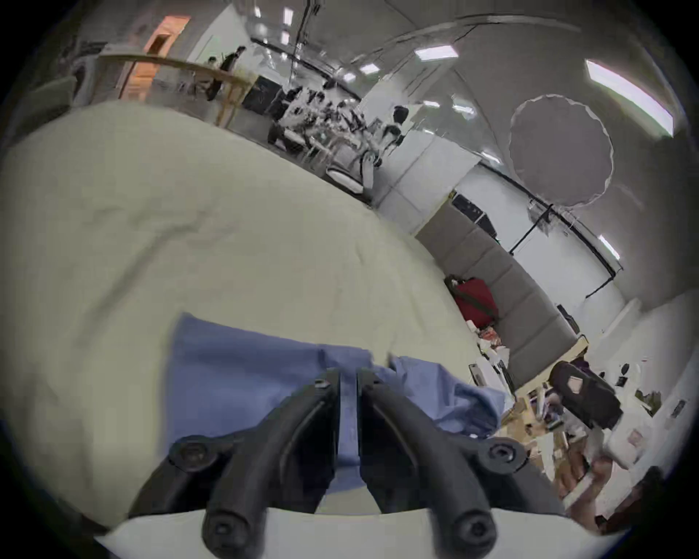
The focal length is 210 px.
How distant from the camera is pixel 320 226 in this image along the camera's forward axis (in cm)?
51.2

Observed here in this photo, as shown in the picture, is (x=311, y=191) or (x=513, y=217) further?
(x=513, y=217)

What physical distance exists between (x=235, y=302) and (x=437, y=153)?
3.551m

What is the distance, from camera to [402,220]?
3018 mm

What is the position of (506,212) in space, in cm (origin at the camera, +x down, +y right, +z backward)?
(-225.7, 524.8, -538.9)

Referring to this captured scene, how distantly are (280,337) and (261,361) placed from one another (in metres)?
0.036

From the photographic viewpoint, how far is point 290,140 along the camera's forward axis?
285.4 centimetres

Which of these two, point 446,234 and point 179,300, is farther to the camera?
point 446,234

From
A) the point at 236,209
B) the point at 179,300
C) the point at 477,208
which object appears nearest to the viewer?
the point at 179,300

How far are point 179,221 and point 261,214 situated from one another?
0.171 m

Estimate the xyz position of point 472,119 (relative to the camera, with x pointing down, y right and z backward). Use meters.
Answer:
(-6.169, 4.684, -5.424)

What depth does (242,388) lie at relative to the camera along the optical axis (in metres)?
0.150

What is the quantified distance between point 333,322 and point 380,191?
3.676 m

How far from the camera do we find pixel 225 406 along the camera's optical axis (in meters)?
0.128

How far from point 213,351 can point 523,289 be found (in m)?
1.079

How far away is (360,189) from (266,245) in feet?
7.864

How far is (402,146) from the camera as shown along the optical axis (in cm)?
333.0

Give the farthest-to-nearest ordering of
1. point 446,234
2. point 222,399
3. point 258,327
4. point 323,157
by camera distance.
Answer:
point 323,157, point 446,234, point 258,327, point 222,399

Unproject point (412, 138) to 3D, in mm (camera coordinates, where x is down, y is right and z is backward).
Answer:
(-2639, 1164, -3171)

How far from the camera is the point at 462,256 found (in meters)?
1.031

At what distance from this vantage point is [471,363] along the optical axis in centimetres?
51.1

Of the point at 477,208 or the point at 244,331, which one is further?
the point at 477,208

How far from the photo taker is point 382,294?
0.455 metres
